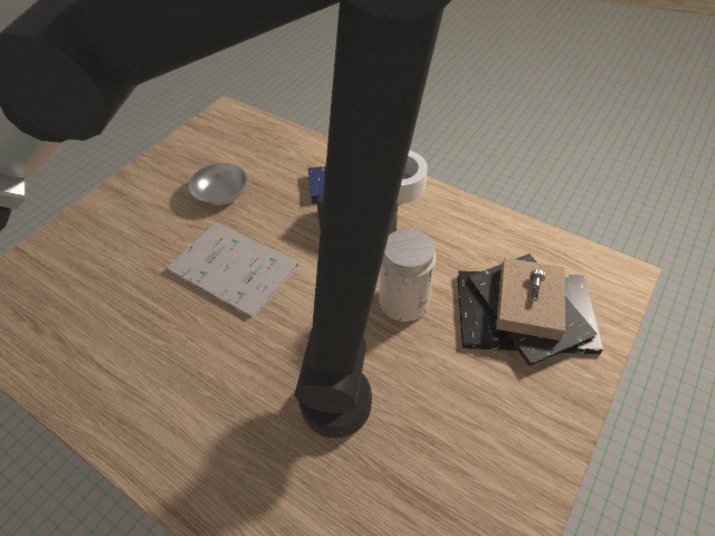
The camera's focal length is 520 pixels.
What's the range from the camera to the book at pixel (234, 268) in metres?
0.925
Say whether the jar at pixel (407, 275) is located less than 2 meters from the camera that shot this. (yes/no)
Yes
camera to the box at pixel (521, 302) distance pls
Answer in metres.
0.814
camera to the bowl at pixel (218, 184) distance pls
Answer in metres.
1.074
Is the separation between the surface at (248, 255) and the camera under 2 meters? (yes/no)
Yes
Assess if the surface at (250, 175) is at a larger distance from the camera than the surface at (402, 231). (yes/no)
Yes
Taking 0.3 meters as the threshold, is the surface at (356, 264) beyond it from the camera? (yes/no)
Yes
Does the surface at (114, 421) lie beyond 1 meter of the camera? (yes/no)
No
